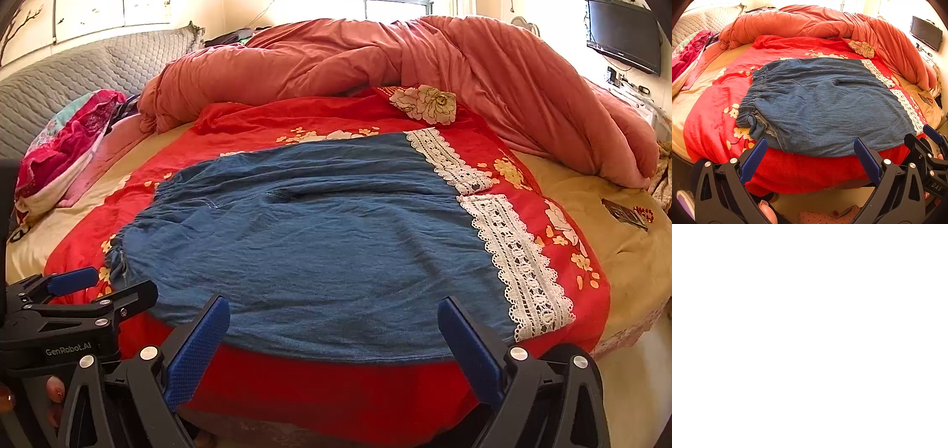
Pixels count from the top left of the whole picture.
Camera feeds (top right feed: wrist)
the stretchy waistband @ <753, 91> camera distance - 22 cm.
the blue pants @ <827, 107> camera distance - 21 cm.
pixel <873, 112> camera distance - 22 cm.
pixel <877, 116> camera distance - 21 cm.
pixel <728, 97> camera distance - 21 cm.
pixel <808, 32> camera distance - 51 cm.
